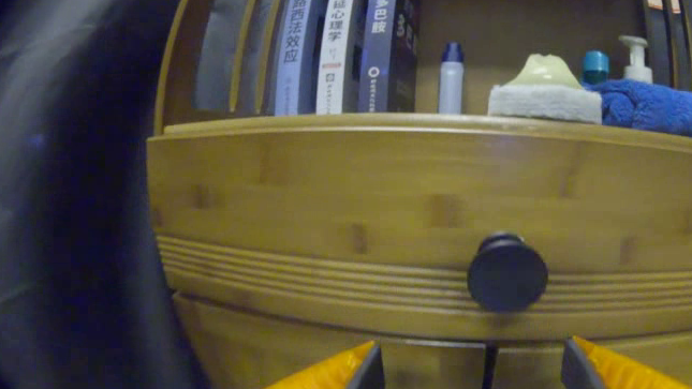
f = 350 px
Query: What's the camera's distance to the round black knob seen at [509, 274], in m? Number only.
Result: 0.142
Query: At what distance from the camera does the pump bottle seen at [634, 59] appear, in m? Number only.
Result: 0.332
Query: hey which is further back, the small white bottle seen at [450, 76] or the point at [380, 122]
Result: small white bottle seen at [450, 76]
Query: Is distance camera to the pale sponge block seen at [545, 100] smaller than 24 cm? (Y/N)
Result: Y.
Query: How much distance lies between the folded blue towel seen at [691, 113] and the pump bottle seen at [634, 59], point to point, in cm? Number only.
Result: 27.0
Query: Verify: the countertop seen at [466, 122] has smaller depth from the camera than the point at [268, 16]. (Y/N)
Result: Y.
